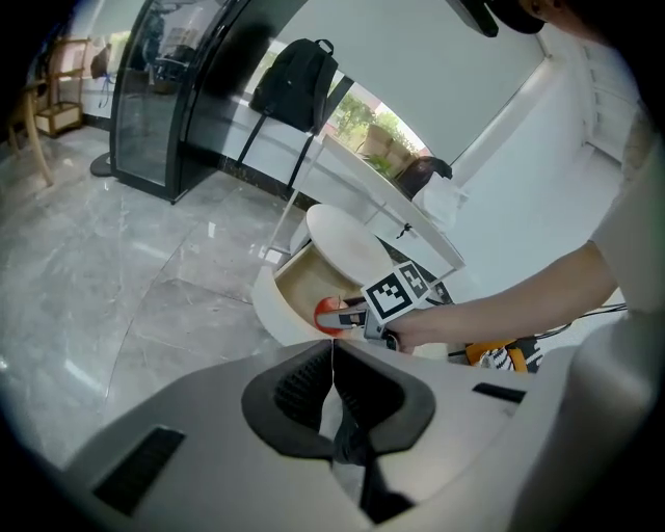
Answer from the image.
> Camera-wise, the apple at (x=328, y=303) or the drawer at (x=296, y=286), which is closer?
I'd say the apple.
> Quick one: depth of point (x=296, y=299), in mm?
That's 440 mm.
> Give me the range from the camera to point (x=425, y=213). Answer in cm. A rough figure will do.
33 cm.
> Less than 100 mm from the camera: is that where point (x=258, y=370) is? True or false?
True.
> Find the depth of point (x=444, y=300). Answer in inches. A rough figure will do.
The depth is 64 in.
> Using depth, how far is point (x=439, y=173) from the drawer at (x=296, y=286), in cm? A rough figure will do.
99 cm or so.
